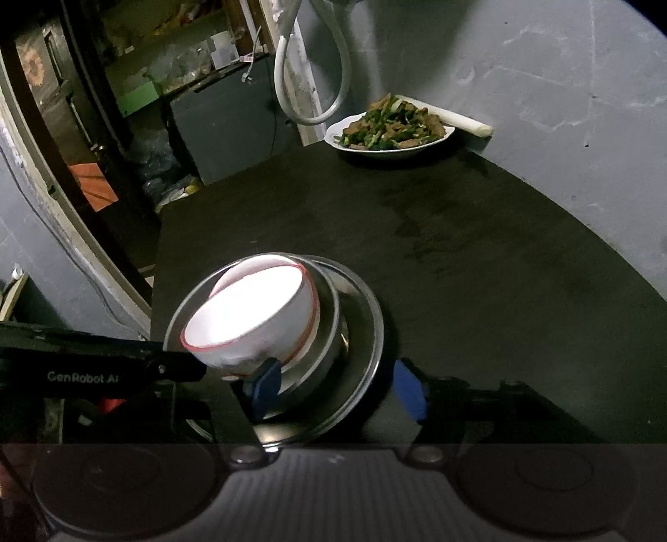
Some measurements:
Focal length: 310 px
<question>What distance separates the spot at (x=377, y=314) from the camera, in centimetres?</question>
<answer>21.3 cm from the camera.</answer>
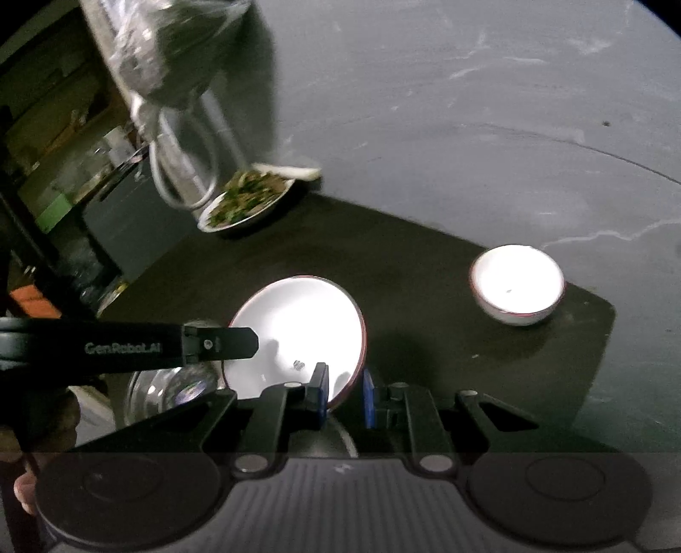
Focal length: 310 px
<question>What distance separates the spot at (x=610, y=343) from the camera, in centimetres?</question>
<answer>25.7 cm from the camera.</answer>
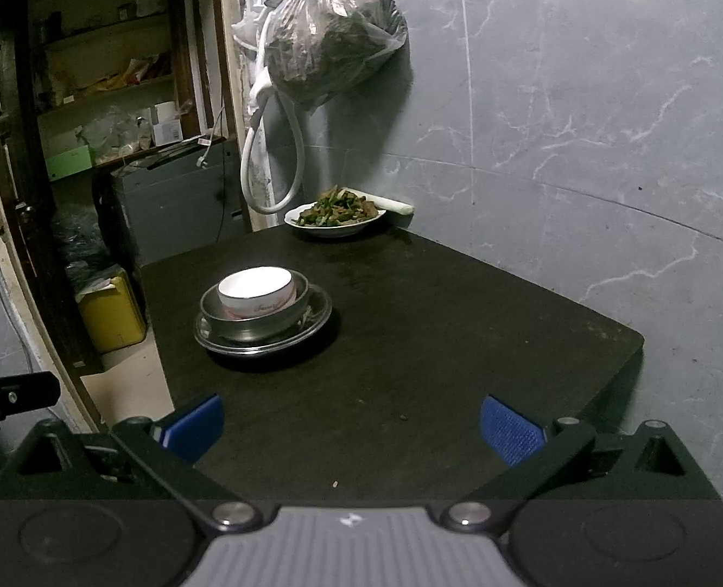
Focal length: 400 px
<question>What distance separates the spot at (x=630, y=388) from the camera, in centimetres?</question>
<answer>43.7 cm from the camera.</answer>
